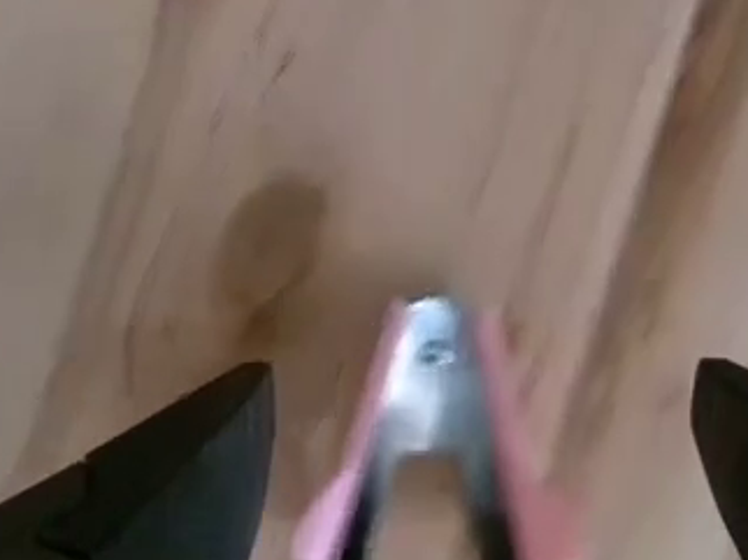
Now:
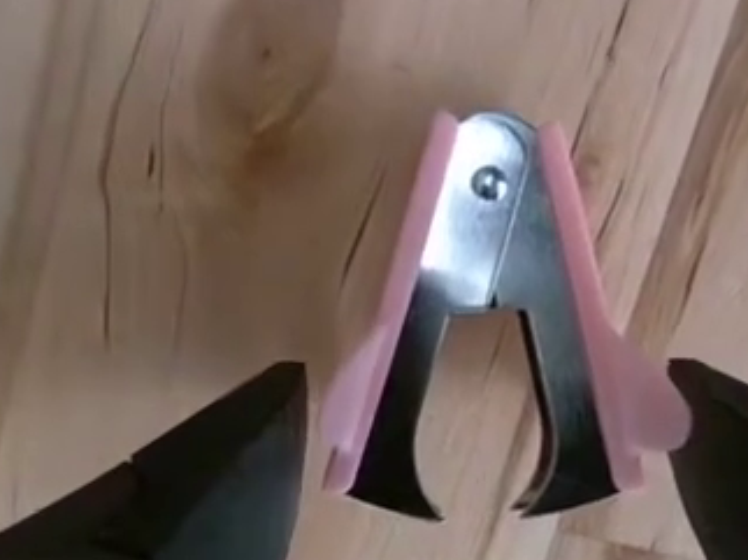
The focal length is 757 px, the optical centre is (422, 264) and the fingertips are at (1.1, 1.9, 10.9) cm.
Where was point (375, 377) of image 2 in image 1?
[339, 510]
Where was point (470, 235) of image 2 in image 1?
[417, 393]
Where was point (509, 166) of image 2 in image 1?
[449, 339]
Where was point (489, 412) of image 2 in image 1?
[432, 542]
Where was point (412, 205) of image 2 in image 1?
[372, 369]
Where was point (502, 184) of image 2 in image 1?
[443, 353]
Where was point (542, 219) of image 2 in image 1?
[473, 383]
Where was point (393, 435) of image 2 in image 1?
[353, 557]
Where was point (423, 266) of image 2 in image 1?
[380, 416]
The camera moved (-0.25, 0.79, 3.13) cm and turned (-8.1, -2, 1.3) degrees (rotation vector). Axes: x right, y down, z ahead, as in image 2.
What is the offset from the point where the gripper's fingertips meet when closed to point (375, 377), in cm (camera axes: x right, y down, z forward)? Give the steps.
In image 1: (339, 510)
Lens distortion: small
Corrected for the turn = (339, 510) rotated by (8.1, 2, -1.3) degrees = (372, 397)
Parallax in y = 397 - 377 = 20 px
Pixels from centre = 397 - 264 = 133 px
Depth = (focal length · move down - pixels from centre · move ahead) / parallax = (757 · 0.79 - 133 · 3.13) / 20 = (598.03 - 416.29) / 20 = 181.74 / 20 = 9.1 cm
Right of the camera = (x - centre x) · depth / focal length = (375 - 422) · 9.1 / 757 = -0.6 cm
Down from the camera = (y - centre y) · depth / focal length = (377 - 264) · 9.1 / 757 = 1.4 cm
From the fingertips = (right, down, depth) - fingertips = (-0.6, 1.4, 9.1) - (1.1, 1.9, 10.9) = (-1.7, -0.5, -1.8) cm
Is that point where the fingertips would close? maybe
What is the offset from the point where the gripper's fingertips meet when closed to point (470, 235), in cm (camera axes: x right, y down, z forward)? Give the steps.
In image 1: (417, 393)
Lens distortion: small
Corrected for the turn = (417, 393) rotated by (8.1, 2, -1.3) degrees = (445, 285)
Parallax in y = 285 - 235 = 50 px
Pixels from centre = 285 - 264 = 21 px
Depth = (focal length · move down - pixels from centre · move ahead) / parallax = (757 · 0.79 - 21 · 3.13) / 50 = (598.03 - 65.73) / 50 = 532.3 / 50 = 10.6 cm
Right of the camera = (x - centre x) · depth / focal length = (470 - 422) · 10.6 / 757 = 0.7 cm
Down from the camera = (y - centre y) · depth / focal length = (235 - 264) · 10.6 / 757 = -0.4 cm
From the fingertips = (right, down, depth) - fingertips = (0.7, -0.4, 10.6) - (1.1, 1.9, 10.9) = (-0.4, -2.3, -0.3) cm
Is that point where the fingertips would close? no
